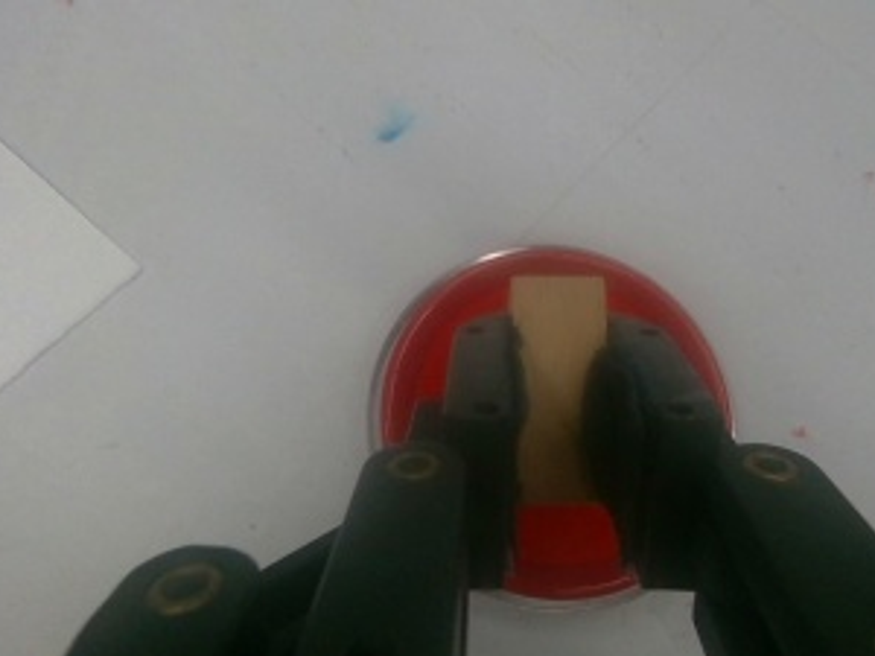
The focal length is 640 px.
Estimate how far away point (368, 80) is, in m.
0.17
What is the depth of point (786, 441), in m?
0.15
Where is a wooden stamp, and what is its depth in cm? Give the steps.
Pixel: (552, 351)
Edges: (558, 278), (558, 505)
Size in pixels = 505 - 278 = 227 px
Real size: about 3.5 cm
Distance from the camera = focal length * real size / size in pixels = 640 * 3.5 / 227 = 9.9 cm
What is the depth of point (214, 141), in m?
0.16
